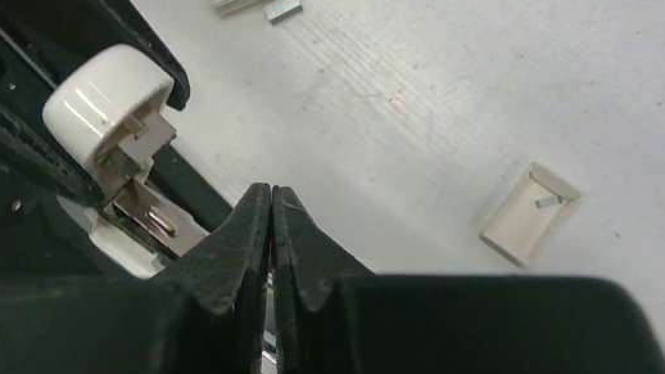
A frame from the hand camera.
For the small tan tray, the width is 3.2 cm.
Between the small tan tray and the short staple strip, the one that lies farther from the camera is the short staple strip.
The estimated length of the small tan tray is 5.5 cm.
